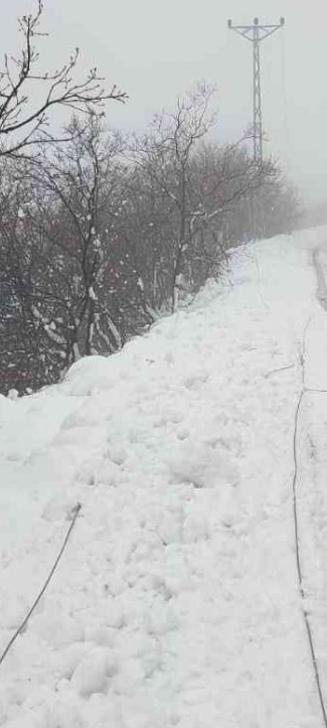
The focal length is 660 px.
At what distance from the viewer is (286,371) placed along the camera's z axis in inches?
322

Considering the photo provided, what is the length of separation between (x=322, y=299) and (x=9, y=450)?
9067mm

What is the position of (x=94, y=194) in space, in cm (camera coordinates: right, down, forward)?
(-165, -407, 1552)

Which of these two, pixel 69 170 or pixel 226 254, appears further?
pixel 226 254

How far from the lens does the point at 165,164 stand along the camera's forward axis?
22783 mm

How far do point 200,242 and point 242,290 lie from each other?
7.45 meters

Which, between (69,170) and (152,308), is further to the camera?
(152,308)

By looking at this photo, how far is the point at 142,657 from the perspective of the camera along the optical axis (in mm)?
3448

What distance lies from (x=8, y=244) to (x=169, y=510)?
15.2m

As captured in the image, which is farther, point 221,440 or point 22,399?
point 22,399

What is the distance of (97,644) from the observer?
353 centimetres

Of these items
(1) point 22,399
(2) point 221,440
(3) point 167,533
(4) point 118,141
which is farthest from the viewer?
(4) point 118,141

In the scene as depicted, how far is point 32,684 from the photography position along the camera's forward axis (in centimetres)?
325

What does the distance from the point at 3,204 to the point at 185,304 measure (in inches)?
236

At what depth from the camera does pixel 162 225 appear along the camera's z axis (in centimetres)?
2218

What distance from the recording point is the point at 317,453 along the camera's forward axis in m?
5.69

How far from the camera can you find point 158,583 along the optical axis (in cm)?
403

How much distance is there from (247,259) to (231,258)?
1.10 meters

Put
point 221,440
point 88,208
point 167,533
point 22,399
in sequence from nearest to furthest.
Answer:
point 167,533 → point 221,440 → point 22,399 → point 88,208

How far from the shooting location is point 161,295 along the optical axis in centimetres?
2331

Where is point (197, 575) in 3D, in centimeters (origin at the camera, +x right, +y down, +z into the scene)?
(21, 123, 413)

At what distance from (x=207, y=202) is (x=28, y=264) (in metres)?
6.48

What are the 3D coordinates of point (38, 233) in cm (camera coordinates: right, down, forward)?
(-365, -391, 1934)
